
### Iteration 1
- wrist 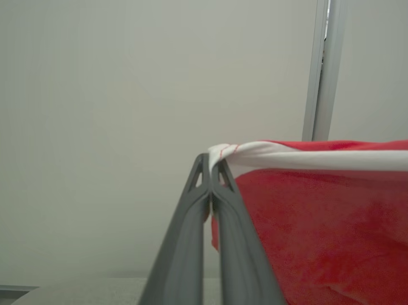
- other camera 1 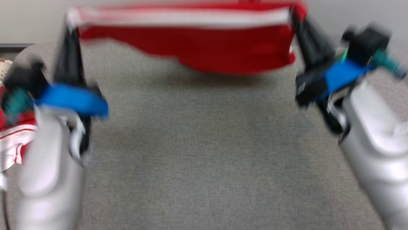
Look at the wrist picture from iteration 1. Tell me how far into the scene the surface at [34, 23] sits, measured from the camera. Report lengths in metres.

0.491 meters


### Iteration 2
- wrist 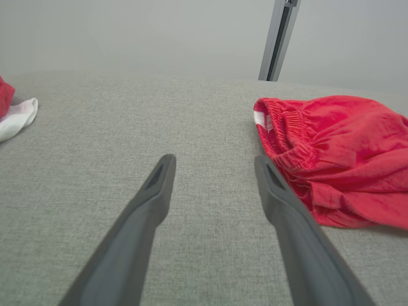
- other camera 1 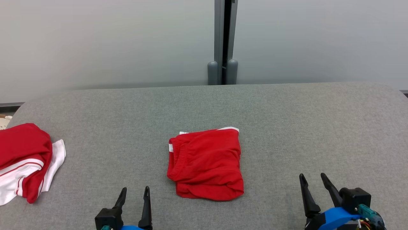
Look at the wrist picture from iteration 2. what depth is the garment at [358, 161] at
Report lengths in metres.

0.152 meters

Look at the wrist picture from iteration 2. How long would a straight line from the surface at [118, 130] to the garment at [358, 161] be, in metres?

0.231 meters

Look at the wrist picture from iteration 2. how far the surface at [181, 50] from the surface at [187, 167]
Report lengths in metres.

0.536 meters

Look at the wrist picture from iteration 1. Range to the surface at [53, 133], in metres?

0.566 meters

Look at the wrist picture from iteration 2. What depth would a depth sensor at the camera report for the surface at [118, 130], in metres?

0.234 meters

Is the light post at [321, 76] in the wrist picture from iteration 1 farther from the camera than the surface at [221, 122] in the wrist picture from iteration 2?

yes

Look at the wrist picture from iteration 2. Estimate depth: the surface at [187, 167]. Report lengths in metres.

0.195 meters

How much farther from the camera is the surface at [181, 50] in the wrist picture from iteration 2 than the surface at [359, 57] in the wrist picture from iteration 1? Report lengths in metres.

0.138 meters

